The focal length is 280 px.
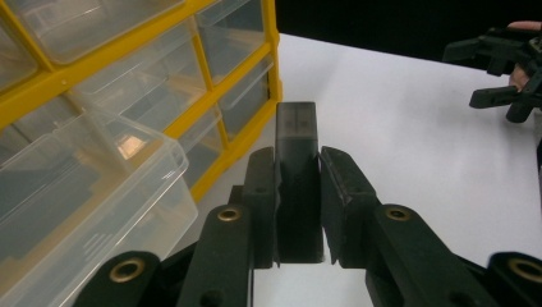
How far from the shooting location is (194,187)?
13.16 inches

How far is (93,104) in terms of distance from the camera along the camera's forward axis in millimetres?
186

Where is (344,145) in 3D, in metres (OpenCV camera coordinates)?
(0.106, -0.012, 0.402)

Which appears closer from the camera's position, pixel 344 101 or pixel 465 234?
pixel 465 234

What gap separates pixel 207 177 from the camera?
0.35m

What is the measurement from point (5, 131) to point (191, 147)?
14.5 centimetres

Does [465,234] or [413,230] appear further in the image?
[465,234]

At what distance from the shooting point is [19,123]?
168 millimetres

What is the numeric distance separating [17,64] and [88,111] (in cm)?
4.4

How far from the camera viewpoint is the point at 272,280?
0.934 ft

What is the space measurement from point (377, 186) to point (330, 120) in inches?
5.18

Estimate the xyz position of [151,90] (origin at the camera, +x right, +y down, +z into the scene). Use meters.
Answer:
(-0.101, -0.054, 0.234)

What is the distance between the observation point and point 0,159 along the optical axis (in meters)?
0.17

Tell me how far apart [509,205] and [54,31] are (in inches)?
18.17

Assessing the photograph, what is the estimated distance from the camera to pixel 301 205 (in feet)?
0.29

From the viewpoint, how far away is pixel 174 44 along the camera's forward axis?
0.23 metres

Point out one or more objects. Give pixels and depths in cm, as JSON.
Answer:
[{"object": "small dark rectangular block", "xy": [297, 173], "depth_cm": 9.3}]

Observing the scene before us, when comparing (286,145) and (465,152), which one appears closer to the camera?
(286,145)
